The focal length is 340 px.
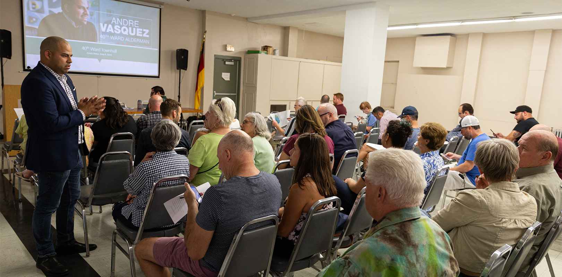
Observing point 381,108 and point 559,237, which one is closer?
point 559,237

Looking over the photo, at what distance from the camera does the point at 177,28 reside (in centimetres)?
929

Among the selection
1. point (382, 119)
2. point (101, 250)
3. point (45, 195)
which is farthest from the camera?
point (382, 119)

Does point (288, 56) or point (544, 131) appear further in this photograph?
point (288, 56)

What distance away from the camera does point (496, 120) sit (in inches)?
441

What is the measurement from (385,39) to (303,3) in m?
2.17

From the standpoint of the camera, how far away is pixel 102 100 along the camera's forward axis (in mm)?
2553

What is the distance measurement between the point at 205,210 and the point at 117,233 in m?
1.11

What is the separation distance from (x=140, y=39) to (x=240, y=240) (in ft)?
27.2

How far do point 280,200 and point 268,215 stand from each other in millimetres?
226

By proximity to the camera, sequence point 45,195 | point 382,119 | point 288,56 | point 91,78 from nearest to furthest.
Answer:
1. point 45,195
2. point 382,119
3. point 91,78
4. point 288,56

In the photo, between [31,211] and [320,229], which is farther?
[31,211]

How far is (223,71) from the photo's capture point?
1043 cm

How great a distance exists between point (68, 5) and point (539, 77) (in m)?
12.6

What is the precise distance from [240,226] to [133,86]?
7.99 m

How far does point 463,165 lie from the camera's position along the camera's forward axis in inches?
151

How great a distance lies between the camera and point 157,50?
899 centimetres

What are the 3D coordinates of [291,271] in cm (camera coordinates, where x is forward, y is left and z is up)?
(214, -7, -83)

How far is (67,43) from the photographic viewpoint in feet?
7.96

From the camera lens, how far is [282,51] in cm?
1172

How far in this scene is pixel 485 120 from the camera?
37.6ft

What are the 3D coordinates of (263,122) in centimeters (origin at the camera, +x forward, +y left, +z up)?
(344, 18, 16)

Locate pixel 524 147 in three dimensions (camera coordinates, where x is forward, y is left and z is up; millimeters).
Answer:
(2465, -1748, -63)
